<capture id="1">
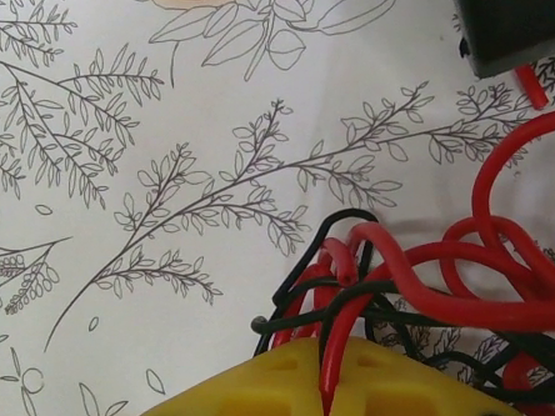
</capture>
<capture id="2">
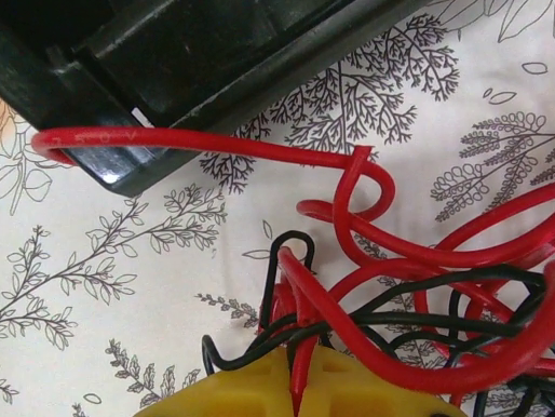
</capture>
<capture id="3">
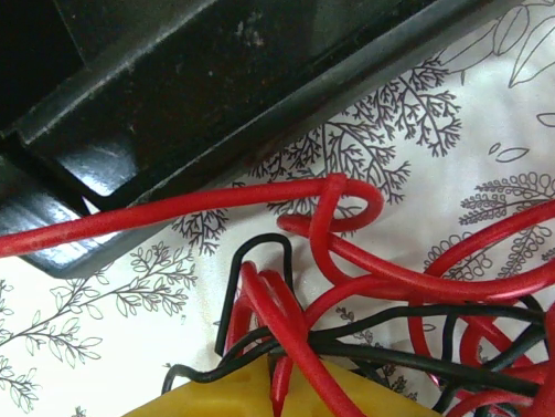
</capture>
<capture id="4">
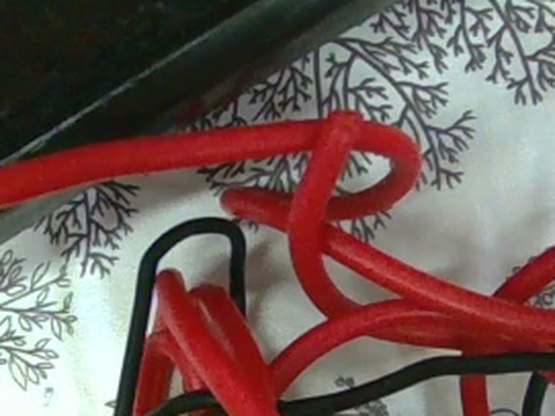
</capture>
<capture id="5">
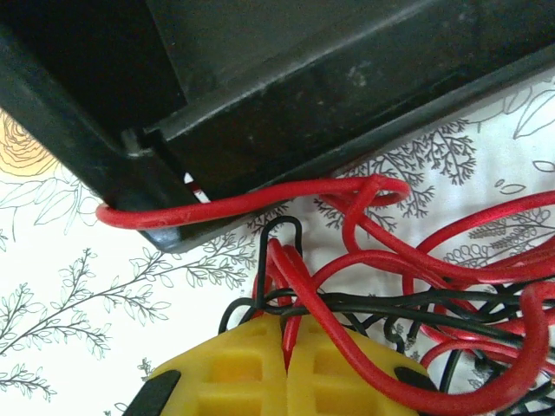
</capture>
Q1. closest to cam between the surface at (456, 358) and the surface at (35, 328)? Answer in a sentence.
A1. The surface at (456, 358) sits closer.

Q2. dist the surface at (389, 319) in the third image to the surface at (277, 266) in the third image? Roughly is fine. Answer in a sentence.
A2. I get 27 mm.

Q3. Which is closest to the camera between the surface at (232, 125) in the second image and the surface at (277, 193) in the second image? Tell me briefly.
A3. Looks like the surface at (232, 125) in the second image.

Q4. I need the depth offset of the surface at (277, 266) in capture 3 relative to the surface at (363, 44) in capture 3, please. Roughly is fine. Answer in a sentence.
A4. It's 34 mm deeper.

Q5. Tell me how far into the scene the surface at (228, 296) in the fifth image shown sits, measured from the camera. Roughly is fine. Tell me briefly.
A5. Estimated at 101 mm.

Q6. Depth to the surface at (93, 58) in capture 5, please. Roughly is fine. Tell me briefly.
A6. 62 mm from the camera.

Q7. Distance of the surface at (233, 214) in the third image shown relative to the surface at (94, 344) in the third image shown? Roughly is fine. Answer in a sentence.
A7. I'd say 49 mm.

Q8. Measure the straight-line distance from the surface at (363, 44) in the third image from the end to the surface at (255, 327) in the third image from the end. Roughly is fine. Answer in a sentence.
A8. It's about 58 mm.

